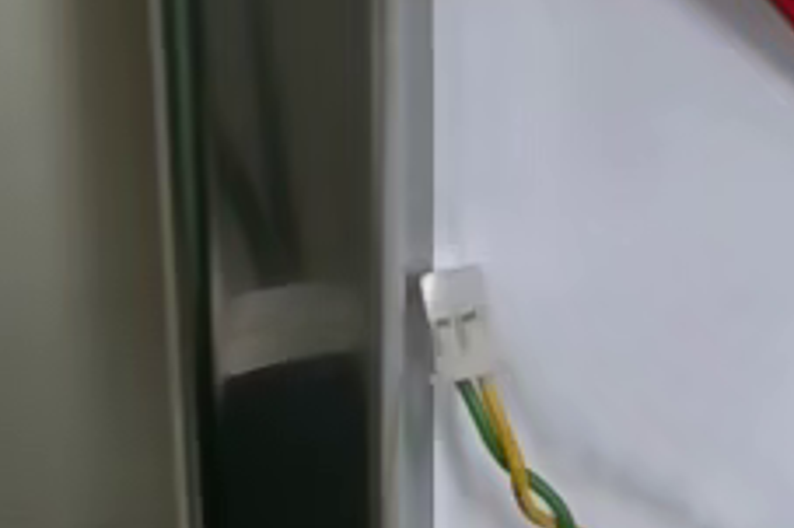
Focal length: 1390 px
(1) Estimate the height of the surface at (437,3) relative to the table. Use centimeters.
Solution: Around 0.0 centimetres
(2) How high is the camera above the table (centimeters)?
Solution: Around 10.6 centimetres
